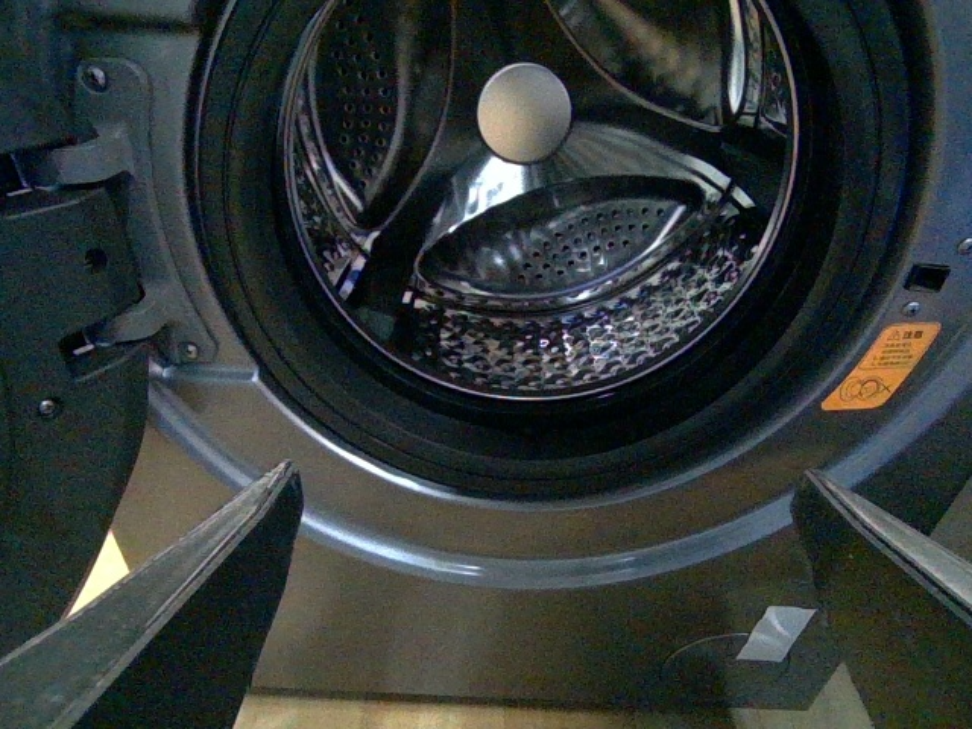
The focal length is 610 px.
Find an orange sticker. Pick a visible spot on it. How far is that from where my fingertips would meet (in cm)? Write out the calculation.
Where the fingertips would meet: pixel (547, 483), depth ≈ 10.2 cm
Orange sticker: pixel (902, 345), depth ≈ 34.6 cm
Forward = object depth − fingertip depth = 34.6 − 10.2 = 24.4 cm
Right of the fingertips ≈ 23.0 cm
Down from the fingertips ≈ -3.5 cm
Straight-line distance = √(forward² + right² + down²) = √(24.4² + 23.0² + (-3.5)²) = 33.7 cm
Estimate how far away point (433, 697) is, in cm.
59.9
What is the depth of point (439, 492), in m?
0.43
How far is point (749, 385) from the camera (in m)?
0.39
